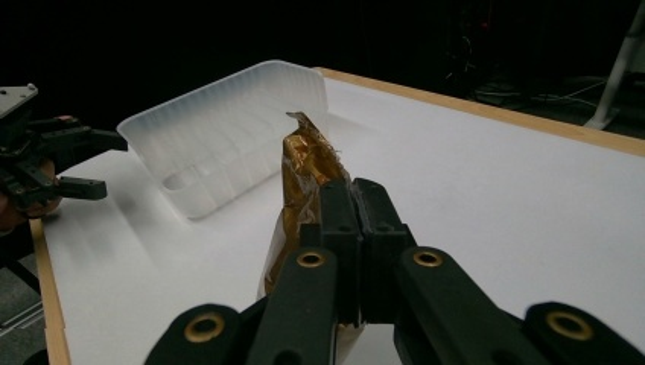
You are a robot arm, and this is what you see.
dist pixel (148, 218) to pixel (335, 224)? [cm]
About 37.8 cm.

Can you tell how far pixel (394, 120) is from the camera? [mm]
The camera is 475 mm from pixel (394, 120).

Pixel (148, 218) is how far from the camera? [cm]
About 39.3 cm from the camera.

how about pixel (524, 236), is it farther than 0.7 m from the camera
no

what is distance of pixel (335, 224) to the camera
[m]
Around 0.081 m.

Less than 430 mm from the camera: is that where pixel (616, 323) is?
yes

